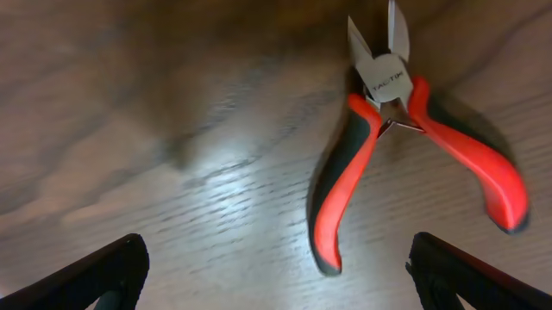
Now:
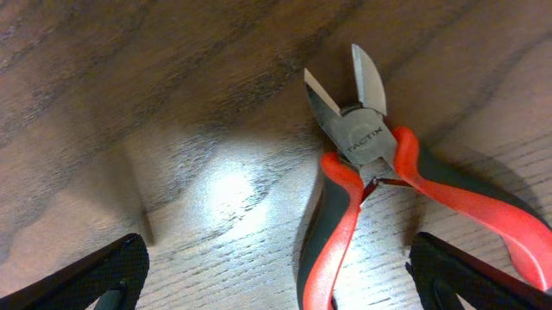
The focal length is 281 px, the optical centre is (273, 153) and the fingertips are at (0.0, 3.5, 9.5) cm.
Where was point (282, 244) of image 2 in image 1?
[300, 178]
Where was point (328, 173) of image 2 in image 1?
[354, 106]
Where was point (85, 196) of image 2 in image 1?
[137, 118]
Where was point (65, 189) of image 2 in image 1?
[120, 108]
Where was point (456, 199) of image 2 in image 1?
[454, 140]
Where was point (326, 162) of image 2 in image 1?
[353, 99]
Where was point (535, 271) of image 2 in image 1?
[505, 212]
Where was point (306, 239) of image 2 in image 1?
[322, 175]
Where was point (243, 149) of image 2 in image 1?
[284, 85]
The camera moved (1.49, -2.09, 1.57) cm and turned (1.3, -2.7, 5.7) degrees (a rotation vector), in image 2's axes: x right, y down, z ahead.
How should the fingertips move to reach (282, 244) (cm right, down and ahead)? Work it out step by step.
In image 1: (300, 178)
Lens distortion: small
With the camera's turn undone = (300, 178) rotated by (-1.3, 2.7, -5.7) degrees = (316, 181)
Shift in y = 181 - 244 = -63 px
Pixels from centre = 181 - 153 = 28 px
Depth = (focal length * move down - pixels from centre * move ahead) / shift = (281 * (-2.09) - 28 * 1.57) / (-63) = (-587.29 - 43.96) / (-63) = -631.25 / (-63) = 10.0 cm
Right of the camera = (x - centre x) * depth / focal length = (282 - 273) * 10.0 / 281 = 0.3 cm
Down from the camera = (y - centre y) * depth / focal length = (244 - 153) * 10.0 / 281 = 3.2 cm
Offset = (right, down, depth) - fingertips = (0.3, 3.2, 10.0) - (0.0, 3.5, 9.5) = (0.3, -0.3, 0.5) cm
If I closed now, would that point be between the fingertips? maybe
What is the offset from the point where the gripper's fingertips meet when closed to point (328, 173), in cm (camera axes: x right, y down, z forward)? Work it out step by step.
In image 1: (354, 106)
Lens distortion: small
With the camera's turn undone = (354, 106) rotated by (-1.3, 2.7, -5.7) degrees = (363, 103)
Shift in y = 103 - 173 = -70 px
Pixels from centre = 103 - 153 = -50 px
Depth = (focal length * move down - pixels from centre * move ahead) / shift = (281 * (-2.09) - (-50) * 1.57) / (-70) = (-587.29 - (-78.5)) / (-70) = -508.79 / (-70) = 7.3 cm
Right of the camera = (x - centre x) * depth / focal length = (328 - 273) * 7.3 / 281 = 1.4 cm
Down from the camera = (y - centre y) * depth / focal length = (173 - 153) * 7.3 / 281 = 0.5 cm
Offset = (right, down, depth) - fingertips = (1.4, 0.5, 7.3) - (0.0, 3.5, 9.5) = (1.4, -3.0, -2.2) cm
If I closed now, would that point be between the fingertips? no
